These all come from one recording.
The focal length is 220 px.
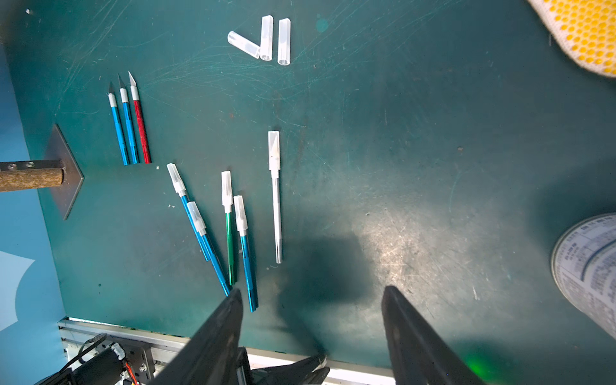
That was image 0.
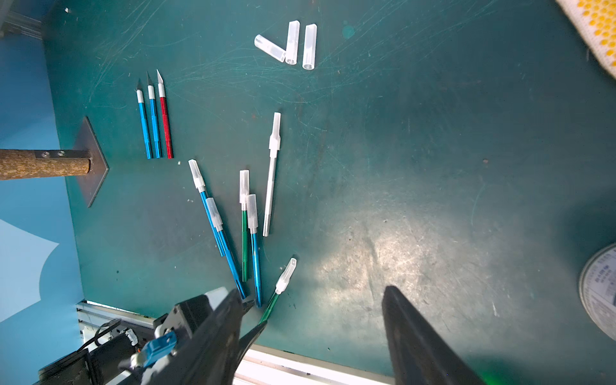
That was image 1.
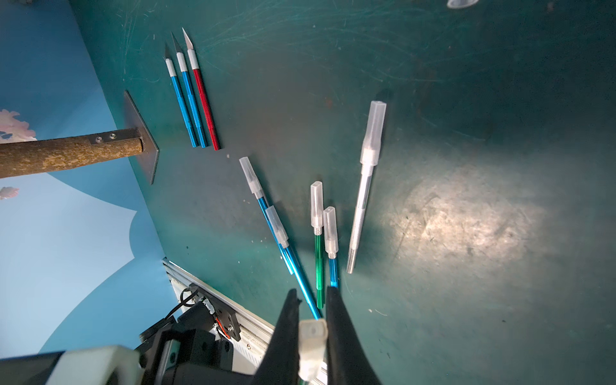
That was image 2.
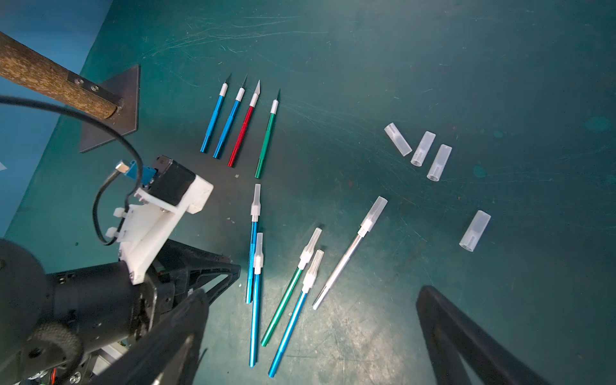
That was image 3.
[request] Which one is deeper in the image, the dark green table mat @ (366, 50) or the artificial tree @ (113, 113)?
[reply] the artificial tree
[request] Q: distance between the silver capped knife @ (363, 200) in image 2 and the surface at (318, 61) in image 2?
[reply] 10.5 centimeters
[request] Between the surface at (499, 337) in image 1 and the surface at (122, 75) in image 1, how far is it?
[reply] 64.0 centimeters
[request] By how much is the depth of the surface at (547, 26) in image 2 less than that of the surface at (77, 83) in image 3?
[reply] 26.5 centimeters
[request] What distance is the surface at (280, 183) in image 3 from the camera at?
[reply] 30.1 centimeters
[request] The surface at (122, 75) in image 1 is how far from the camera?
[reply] 40.9 centimeters
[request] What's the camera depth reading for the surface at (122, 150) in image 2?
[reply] 43.1 centimeters
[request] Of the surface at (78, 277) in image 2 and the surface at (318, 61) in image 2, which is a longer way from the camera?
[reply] the surface at (78, 277) in image 2
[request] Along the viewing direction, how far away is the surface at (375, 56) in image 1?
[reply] 20.5 centimeters
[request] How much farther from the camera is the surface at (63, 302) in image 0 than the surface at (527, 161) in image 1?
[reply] 37.9 centimeters
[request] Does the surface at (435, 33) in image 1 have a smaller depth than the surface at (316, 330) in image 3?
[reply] yep
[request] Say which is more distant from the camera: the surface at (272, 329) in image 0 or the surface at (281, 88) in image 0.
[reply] the surface at (272, 329) in image 0
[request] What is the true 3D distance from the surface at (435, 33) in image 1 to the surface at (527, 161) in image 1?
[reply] 11.9 centimeters
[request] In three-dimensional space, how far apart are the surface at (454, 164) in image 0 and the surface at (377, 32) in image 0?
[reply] 12.6 centimeters
